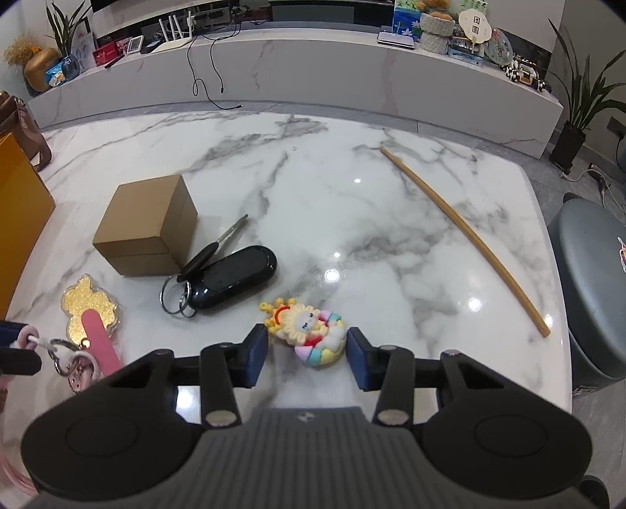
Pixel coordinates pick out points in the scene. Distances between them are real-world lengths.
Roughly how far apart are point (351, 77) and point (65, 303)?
116.7cm

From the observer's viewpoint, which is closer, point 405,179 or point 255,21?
point 405,179

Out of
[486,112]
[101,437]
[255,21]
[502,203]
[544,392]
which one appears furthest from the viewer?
[255,21]

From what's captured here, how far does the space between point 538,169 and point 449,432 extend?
4.507ft

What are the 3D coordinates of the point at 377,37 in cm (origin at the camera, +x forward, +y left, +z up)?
(88.2, -27.6, 89.3)

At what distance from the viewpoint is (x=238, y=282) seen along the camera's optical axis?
0.574ft

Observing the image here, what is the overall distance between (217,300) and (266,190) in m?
0.110

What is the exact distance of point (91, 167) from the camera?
0.287 metres

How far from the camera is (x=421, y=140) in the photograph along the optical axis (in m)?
0.285

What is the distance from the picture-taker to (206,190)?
0.798 feet

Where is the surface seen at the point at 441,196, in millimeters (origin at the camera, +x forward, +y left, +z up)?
(235, -117, 59)

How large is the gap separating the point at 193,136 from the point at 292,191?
0.161 metres

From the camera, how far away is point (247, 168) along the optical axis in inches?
10.17

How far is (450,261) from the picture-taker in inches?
7.76

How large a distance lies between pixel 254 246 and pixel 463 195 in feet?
0.624

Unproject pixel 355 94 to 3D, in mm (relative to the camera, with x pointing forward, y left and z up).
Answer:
(1034, -192, 685)

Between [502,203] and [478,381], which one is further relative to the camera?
[502,203]

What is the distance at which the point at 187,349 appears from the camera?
165mm

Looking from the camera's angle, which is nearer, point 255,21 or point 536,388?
point 536,388

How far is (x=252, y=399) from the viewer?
0.150m

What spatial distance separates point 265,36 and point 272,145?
1058 mm

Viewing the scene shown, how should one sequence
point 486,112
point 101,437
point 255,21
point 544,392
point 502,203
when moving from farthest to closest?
point 255,21 → point 486,112 → point 502,203 → point 544,392 → point 101,437

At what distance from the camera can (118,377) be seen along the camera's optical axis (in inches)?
2.61
